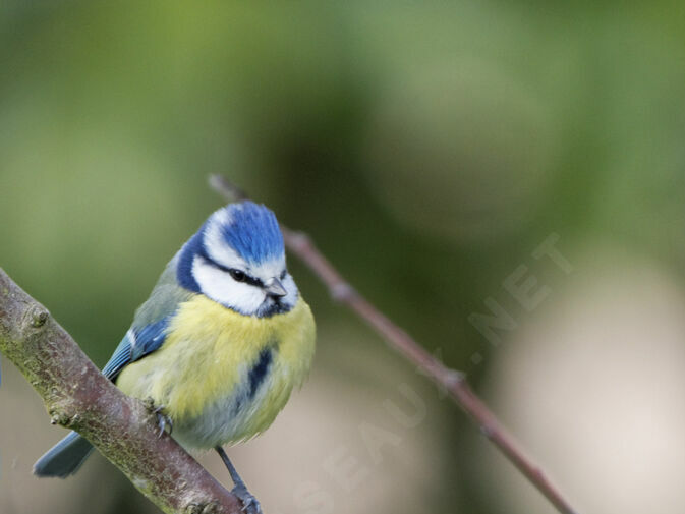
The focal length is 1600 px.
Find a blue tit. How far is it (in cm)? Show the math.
Position in the image: (214, 341)
Edges: (64, 475), (278, 228)
Size in pixels = √((278 - 64)² + (475 - 228)²) = 327 px
Actual size ≈ 9.4 cm
Depth = focal length × actual size / size in pixels = 1600 × 9.4 / 327 = 46.0 cm
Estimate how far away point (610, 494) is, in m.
0.656
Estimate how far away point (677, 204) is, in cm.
57.6
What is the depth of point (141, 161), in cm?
55.4
